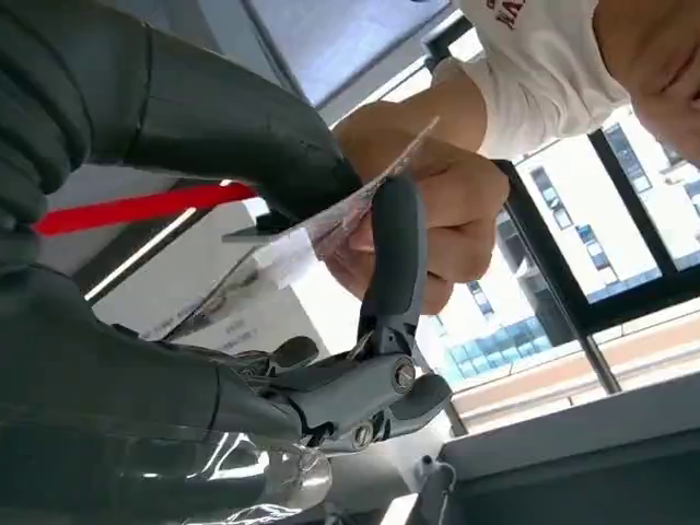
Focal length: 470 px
how much farther is the point at (391, 74) compared to the point at (178, 200)
(Unit: m)
=> 2.46 meters
The point at (605, 456) closer than 2 meters to the lens?
=> no
At what distance from the camera does the point at (595, 419) appear? (Unit: m)
=> 3.06 meters
Give me the depth of the point at (636, 179). (Unit: m)
=> 3.07 meters
